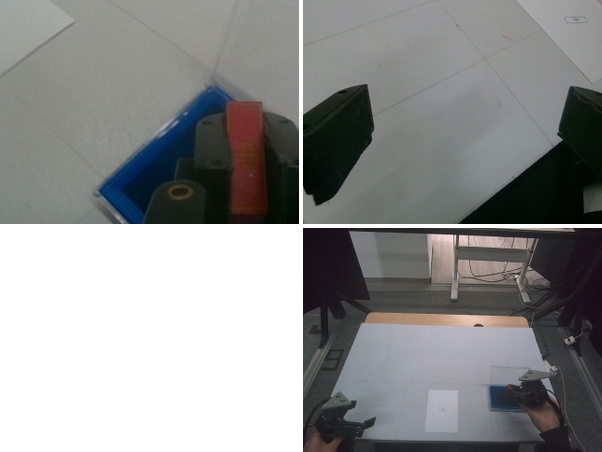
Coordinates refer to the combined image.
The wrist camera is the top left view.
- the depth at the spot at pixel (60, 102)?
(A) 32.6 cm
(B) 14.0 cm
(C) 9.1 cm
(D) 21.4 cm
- D
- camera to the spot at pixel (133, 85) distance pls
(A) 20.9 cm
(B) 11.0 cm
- A
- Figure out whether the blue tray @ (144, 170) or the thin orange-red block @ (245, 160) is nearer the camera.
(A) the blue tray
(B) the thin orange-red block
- B
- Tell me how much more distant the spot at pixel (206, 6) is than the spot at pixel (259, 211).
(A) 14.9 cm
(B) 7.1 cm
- A
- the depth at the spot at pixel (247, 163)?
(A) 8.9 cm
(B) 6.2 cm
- A
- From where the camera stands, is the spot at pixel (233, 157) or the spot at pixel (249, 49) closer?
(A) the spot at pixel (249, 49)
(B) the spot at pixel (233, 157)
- B
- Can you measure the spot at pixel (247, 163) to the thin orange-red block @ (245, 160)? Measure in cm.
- 0.1 cm
